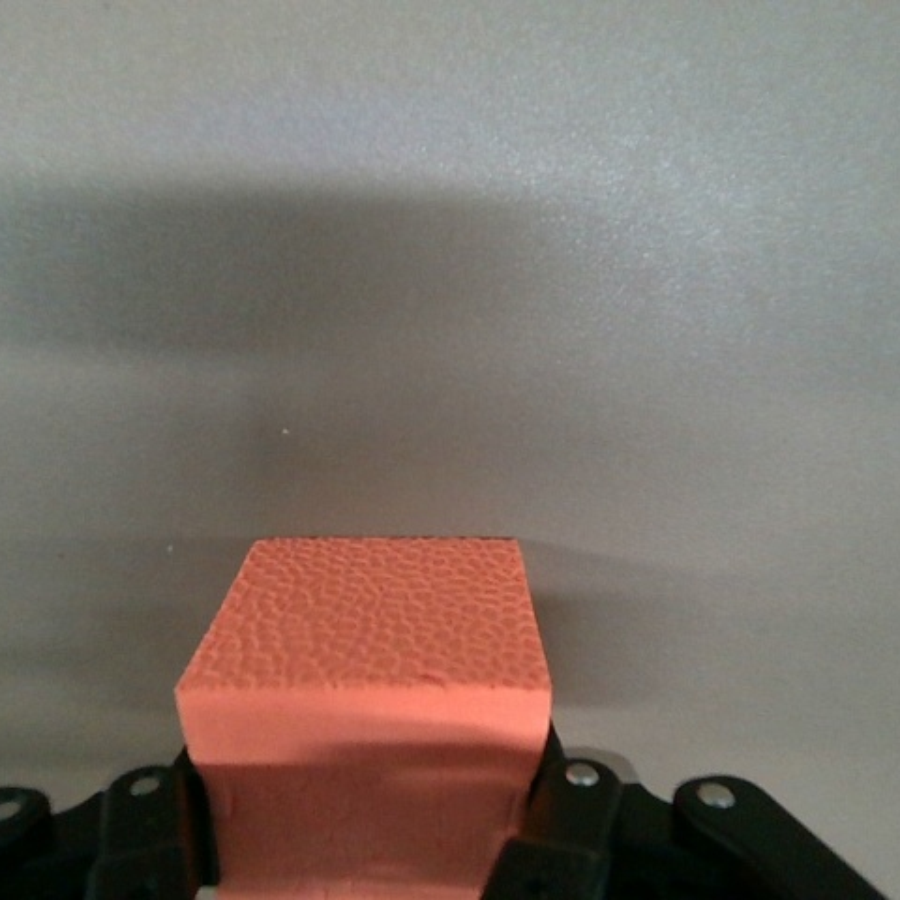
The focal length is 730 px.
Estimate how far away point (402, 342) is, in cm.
15.4
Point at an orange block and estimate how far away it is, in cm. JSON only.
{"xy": [366, 692], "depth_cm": 11.4}
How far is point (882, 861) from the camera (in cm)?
19.2
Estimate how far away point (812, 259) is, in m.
0.148
